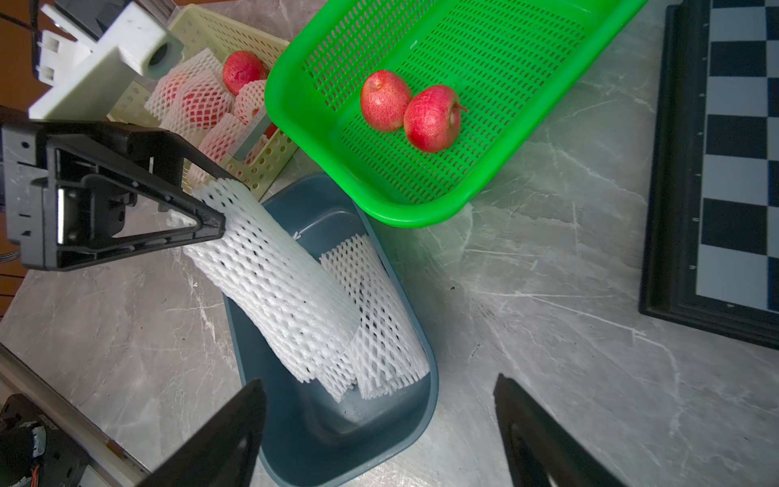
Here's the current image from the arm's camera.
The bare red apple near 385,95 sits 29 cm from the gripper's fingertips.
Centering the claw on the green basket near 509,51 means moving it 15 cm to the right and 13 cm up.
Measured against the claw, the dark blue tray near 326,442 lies left.
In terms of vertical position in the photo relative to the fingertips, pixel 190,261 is further up.
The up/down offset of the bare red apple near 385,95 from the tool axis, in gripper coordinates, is 8 cm up.
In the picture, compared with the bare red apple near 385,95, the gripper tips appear lower.
